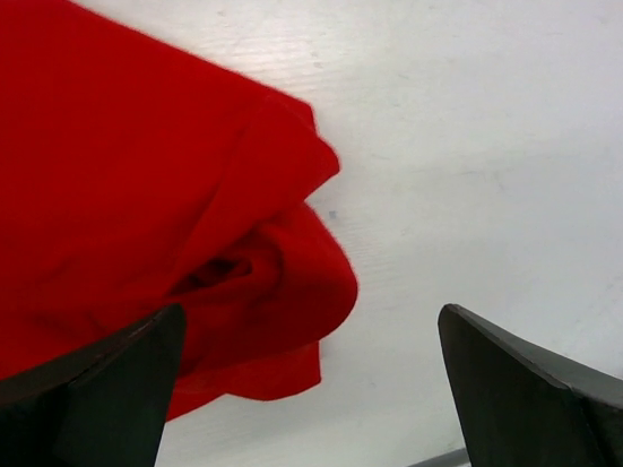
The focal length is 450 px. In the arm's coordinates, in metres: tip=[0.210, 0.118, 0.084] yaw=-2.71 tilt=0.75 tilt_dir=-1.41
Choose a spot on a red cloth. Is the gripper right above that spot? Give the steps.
Red cloth: pixel (129, 179)
Spot straight below the gripper: (280, 280)
Offset right in the picture ≈ -0.065 m
Offset up in the picture ≈ 0.048 m
Picture right, in the arm's axes = (cos(yaw), sin(yaw)) = (cos(-2.71), sin(-2.71)) = (-0.908, -0.418)
Picture up, in the arm's axes = (-sin(yaw), cos(yaw)) = (0.418, -0.908)
Move = offset right · picture right + offset up · picture up = -0.065 · (-0.908, -0.418) + 0.048 · (0.418, -0.908) = (0.079, -0.016) m
Target = tip + move = (0.210, 0.118) + (0.079, -0.016) = (0.289, 0.102) m
Distance to move = √(0.079² + (-0.016)²) = 0.081 m
Lined up (within 0.02 m)? 0.081 ≥ 0.02, so no
